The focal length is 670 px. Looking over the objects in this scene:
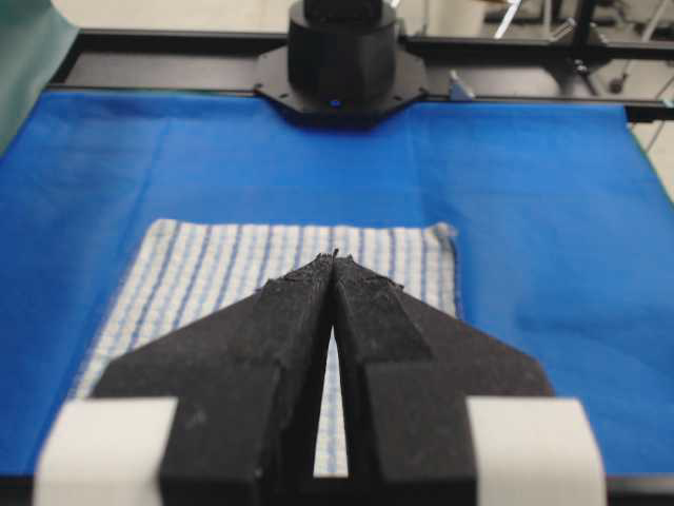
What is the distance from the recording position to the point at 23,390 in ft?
0.297

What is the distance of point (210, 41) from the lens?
0.669m

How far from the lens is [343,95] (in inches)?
22.22

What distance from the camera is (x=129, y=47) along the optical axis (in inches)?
26.64

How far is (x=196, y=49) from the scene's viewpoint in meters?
0.673
